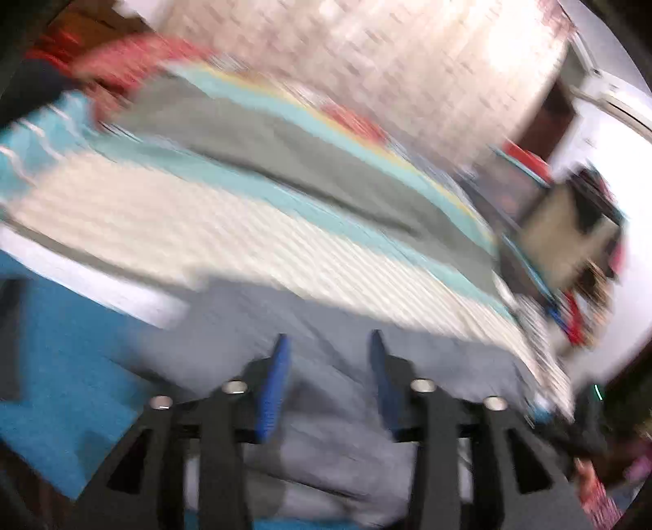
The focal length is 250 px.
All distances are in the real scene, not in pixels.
Between the point at (518, 354) and the point at (388, 201), the distance is 60 centimetres.
Looking through the camera, the point at (122, 308) is about 21 centimetres away.
Of the two, the point at (432, 105) and the point at (388, 201), the farther is the point at (432, 105).
Between the point at (480, 263) and the point at (518, 354), the greater distance from the camera belongs to the point at (480, 263).
The point at (388, 136) has a depth from the camera of 87 centimetres.
